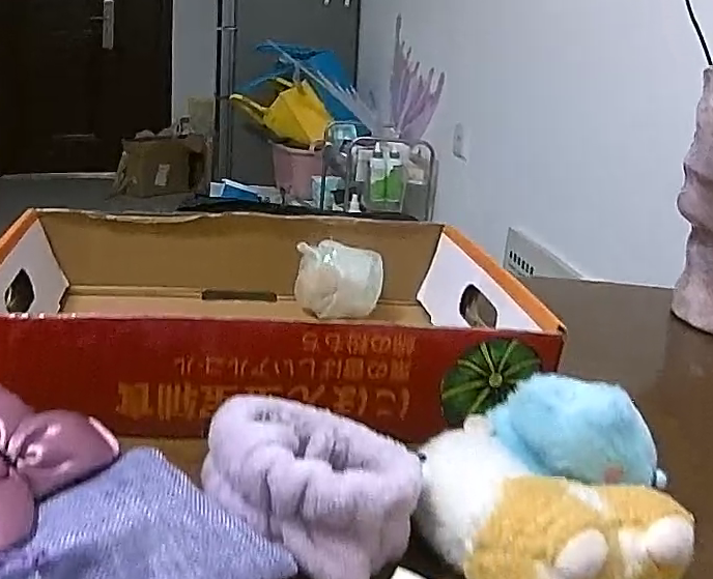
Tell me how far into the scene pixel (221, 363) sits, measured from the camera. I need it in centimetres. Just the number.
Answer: 38.7
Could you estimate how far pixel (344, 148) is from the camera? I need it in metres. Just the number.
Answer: 2.384
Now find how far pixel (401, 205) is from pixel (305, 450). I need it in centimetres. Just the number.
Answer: 182.3
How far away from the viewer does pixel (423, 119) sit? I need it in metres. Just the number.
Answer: 2.332
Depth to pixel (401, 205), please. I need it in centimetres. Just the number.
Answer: 212.0
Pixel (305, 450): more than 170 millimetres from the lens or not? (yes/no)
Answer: Yes.
